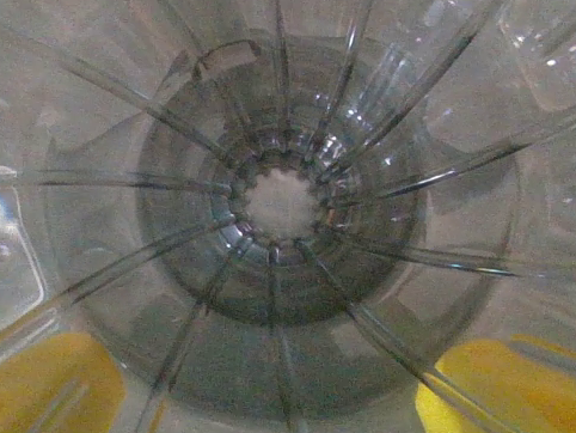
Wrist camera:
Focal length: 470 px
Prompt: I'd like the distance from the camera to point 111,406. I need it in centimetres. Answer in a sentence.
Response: It's 9.4 cm away.

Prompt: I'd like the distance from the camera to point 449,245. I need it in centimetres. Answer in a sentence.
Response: It's 12.2 cm away.

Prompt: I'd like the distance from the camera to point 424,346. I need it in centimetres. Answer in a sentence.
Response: It's 12.1 cm away.

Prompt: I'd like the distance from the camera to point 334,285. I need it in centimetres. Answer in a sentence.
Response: It's 12.3 cm away.

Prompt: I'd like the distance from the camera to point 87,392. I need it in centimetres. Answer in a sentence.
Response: It's 8.2 cm away.

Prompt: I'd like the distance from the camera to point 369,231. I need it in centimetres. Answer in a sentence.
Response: It's 12.3 cm away.

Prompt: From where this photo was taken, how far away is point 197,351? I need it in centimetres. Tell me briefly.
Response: Somewhere near 12.1 cm.

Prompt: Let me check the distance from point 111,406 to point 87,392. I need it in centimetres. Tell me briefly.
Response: Just about 1.4 cm.

